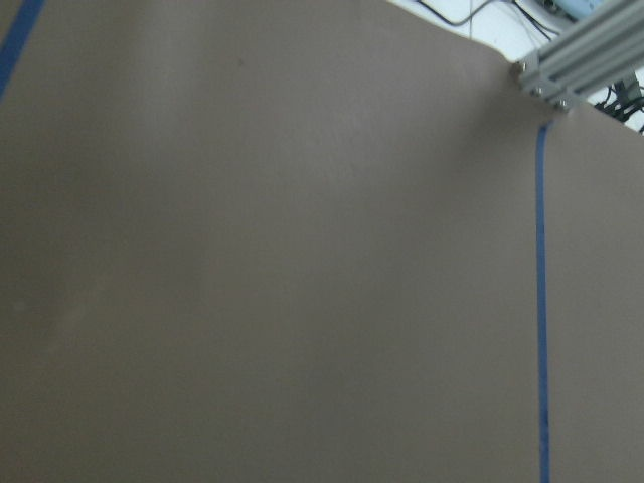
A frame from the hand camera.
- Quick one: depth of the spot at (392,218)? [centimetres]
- Its depth is about 33 cm.
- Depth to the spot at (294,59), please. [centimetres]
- About 32 cm.
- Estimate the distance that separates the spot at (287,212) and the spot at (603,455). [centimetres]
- Looks like 32 cm.
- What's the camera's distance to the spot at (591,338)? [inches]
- Its depth is about 15 in.
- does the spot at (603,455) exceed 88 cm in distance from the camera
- no
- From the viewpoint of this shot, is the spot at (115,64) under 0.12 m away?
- no
